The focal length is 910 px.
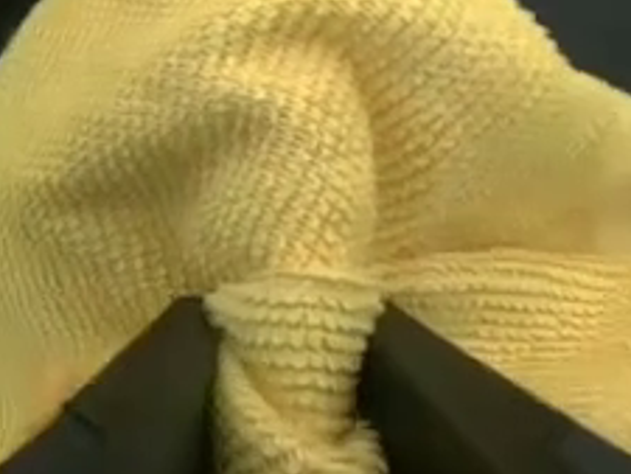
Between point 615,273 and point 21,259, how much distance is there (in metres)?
0.079

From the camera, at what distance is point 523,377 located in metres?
0.112

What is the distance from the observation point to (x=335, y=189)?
9.7cm

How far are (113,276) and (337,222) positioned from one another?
3.0 centimetres

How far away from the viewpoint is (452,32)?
105mm

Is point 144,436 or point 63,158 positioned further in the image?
point 63,158

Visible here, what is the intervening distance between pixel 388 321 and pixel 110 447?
40mm

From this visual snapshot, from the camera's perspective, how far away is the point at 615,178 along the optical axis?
125mm

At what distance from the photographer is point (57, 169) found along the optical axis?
109 mm

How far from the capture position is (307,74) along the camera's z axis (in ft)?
0.331

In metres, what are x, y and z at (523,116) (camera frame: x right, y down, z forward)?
(0.024, -0.014, 0.111)

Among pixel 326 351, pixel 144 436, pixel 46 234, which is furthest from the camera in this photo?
pixel 46 234

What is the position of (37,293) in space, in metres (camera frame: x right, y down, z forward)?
(-0.036, 0.007, 0.115)

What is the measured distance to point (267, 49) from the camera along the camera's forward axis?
10.2cm

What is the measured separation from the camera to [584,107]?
0.386 feet

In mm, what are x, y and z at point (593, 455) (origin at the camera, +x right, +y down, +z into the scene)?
(20, 16, 72)

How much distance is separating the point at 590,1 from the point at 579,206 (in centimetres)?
33.9

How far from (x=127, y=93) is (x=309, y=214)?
2.7 centimetres

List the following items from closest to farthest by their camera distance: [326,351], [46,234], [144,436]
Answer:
[144,436], [326,351], [46,234]

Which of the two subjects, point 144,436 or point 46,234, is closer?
point 144,436

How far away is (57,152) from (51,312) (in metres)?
0.021

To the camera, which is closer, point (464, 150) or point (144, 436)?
point (144, 436)

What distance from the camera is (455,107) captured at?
0.107 metres
